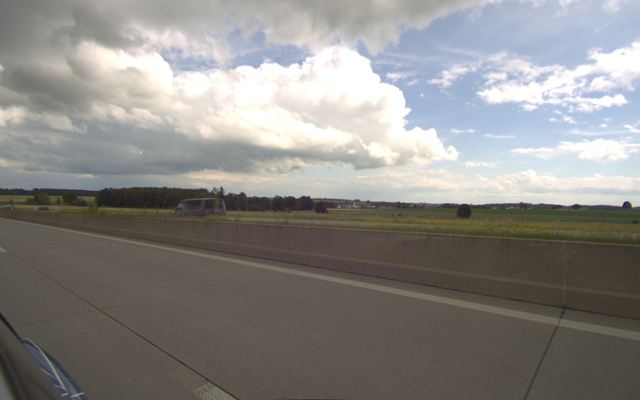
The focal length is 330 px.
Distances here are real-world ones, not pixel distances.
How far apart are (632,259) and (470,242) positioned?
198 centimetres

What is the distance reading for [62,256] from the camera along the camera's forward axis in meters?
9.68

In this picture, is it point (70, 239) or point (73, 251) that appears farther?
point (70, 239)

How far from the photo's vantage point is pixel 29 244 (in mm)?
12800

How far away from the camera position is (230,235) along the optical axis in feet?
33.2

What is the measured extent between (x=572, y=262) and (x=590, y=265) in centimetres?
20

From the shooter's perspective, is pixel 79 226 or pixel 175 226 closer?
pixel 175 226

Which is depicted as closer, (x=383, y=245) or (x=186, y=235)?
(x=383, y=245)

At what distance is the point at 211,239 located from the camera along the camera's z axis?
10806mm

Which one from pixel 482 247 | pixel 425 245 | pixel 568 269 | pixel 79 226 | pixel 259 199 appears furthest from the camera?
pixel 79 226

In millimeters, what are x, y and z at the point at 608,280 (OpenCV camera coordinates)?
(3880, 1050, 4399)

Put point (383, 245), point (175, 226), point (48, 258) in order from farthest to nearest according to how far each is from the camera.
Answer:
1. point (175, 226)
2. point (48, 258)
3. point (383, 245)

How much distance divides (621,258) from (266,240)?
279 inches

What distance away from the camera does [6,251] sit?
10881 mm

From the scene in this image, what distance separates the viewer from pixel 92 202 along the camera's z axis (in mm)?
23389

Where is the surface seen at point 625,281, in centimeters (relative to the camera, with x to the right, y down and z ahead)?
(402, 105, 431)

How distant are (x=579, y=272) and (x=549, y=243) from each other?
50cm

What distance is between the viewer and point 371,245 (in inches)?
269

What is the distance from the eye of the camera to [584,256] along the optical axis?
15.0 feet

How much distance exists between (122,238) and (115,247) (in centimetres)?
356

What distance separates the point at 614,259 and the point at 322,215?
3342 centimetres

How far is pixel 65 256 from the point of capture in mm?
9726

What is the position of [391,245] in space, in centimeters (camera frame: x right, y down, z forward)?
(150, 89, 655)
